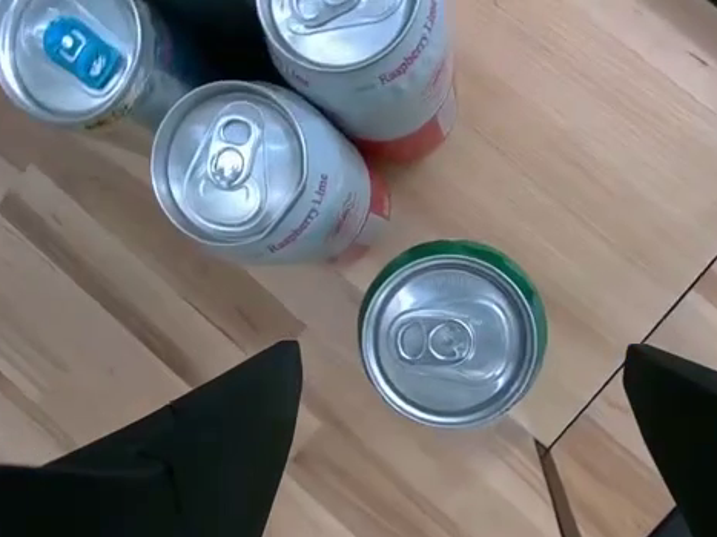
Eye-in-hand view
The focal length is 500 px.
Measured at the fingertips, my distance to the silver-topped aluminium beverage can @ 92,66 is 15.1 cm.
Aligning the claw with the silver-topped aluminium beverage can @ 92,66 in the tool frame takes 11.7 cm to the left and 6.3 cm up.
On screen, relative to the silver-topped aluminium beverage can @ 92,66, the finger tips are lower.
